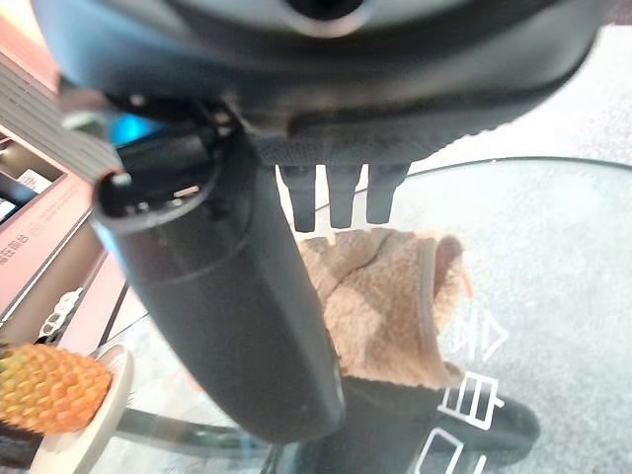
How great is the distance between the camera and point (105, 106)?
0.170 feet

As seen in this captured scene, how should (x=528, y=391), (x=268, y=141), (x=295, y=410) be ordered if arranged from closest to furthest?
(x=268, y=141) → (x=295, y=410) → (x=528, y=391)

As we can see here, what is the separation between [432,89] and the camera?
0.05m

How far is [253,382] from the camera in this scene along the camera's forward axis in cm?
7.5

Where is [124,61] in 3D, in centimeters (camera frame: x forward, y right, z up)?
(4.5, -2.9, 2.8)

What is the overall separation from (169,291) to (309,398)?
0.05 m

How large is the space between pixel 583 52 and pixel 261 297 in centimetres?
7.2

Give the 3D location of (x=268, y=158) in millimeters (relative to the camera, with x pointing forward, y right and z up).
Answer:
(65, -10, 19)

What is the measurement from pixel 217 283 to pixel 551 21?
70 millimetres

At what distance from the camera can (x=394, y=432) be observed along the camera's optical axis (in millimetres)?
121

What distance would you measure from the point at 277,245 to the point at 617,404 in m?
0.15

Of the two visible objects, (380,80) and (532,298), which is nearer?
(380,80)

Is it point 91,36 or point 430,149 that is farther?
point 430,149

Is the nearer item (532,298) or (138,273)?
(138,273)

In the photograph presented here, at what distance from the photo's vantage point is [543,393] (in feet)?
0.40

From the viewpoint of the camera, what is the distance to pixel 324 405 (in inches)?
3.45

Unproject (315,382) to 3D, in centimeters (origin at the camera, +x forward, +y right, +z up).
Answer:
(8.1, 0.0, -3.7)

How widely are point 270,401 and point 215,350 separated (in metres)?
0.02

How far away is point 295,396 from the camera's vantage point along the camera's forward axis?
0.08m

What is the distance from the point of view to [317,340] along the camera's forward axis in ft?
0.26

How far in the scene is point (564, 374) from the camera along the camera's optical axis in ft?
0.40

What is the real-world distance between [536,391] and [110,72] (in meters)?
0.17

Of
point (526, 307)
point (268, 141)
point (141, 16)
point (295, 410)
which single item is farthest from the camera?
point (526, 307)
